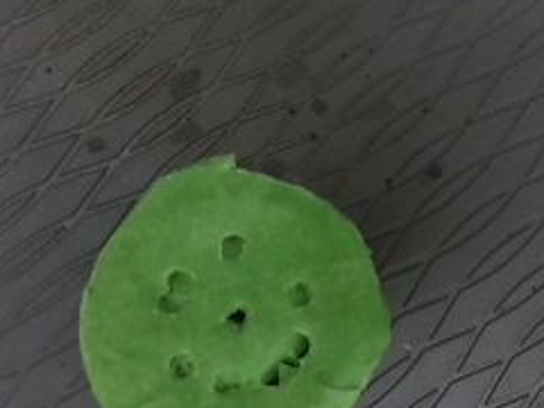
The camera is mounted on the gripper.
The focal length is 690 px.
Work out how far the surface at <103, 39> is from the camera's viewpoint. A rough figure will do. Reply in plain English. In camera coordinates, the surface at <103, 39> has a depth of 17 cm.
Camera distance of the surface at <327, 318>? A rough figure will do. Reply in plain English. The camera's distance to the surface at <327, 318> comes out to 12 cm.
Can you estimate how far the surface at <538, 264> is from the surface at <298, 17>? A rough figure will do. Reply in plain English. The estimated distance from the surface at <538, 264> to the surface at <298, 17> is 8 cm.
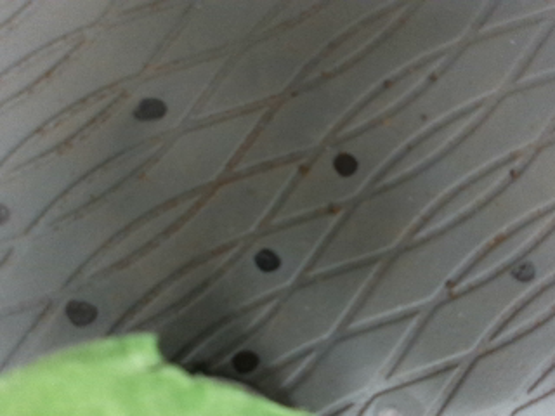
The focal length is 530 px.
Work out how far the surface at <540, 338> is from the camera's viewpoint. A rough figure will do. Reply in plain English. In camera coordinates, the surface at <540, 338> has a depth of 8 cm.
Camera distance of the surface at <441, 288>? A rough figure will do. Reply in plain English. The camera's distance to the surface at <441, 288> comes out to 8 cm.
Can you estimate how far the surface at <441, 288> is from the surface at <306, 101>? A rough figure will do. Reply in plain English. The estimated distance from the surface at <441, 288> to the surface at <306, 101> is 4 cm.
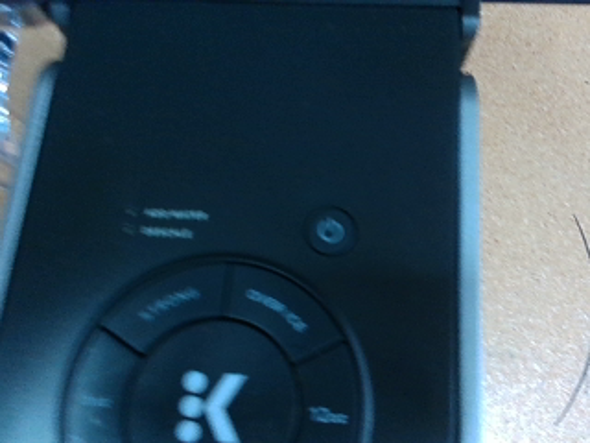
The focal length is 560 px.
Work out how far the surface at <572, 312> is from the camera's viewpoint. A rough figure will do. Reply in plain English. In camera coordinates, the surface at <572, 312> has a depth of 43 cm.
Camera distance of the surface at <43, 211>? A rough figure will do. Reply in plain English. The camera's distance to the surface at <43, 211> comes out to 14 cm.
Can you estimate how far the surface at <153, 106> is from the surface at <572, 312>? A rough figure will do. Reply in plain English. The estimated distance from the surface at <153, 106> to the surface at <572, 312> is 38 cm.
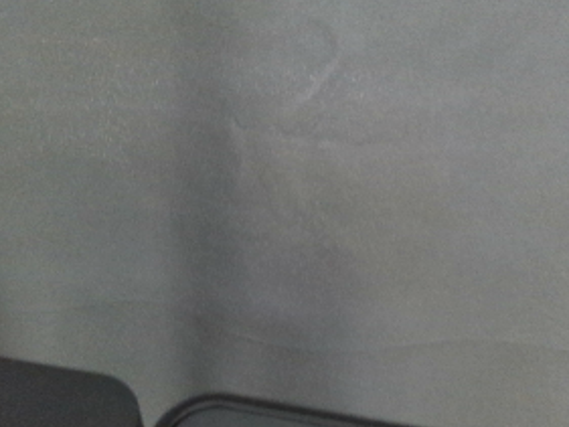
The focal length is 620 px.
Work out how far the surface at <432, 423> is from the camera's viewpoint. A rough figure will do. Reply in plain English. In camera coordinates, the surface at <432, 423> has a depth of 40 cm.
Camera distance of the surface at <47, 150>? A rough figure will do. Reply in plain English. The camera's distance to the surface at <47, 150> comes out to 33 cm.
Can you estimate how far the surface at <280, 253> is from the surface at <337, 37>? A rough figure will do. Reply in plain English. The estimated distance from the surface at <280, 253> to the surface at <337, 37> is 12 cm.
